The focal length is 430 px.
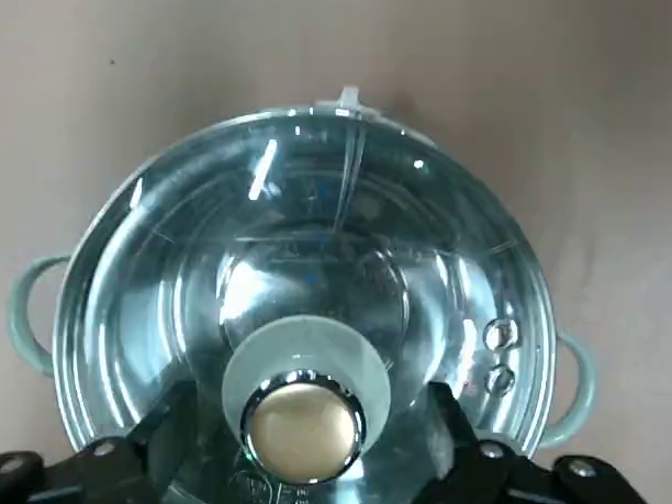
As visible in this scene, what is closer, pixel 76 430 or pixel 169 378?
pixel 76 430

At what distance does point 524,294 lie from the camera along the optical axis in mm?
207

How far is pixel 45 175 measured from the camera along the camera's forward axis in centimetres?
32.4

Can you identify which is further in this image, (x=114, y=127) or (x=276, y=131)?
(x=114, y=127)

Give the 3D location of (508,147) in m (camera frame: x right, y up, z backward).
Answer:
(0.133, 0.080, -0.326)

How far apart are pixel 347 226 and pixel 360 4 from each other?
188mm

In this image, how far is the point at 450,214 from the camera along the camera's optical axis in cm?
21.0

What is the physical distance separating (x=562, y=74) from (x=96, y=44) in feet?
1.143

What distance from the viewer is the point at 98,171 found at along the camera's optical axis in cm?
32.4

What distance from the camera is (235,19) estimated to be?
1.021 feet

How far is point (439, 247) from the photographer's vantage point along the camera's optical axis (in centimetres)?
21.9

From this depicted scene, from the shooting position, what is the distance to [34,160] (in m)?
0.322

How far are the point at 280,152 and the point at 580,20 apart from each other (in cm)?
26.8

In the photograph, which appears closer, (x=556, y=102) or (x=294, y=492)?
(x=294, y=492)

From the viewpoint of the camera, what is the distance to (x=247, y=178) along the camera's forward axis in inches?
8.17

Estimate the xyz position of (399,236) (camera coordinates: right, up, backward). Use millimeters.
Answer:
(33, 8, -224)

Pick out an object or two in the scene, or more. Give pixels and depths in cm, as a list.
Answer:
- knob [302, 418]: 13.1 cm
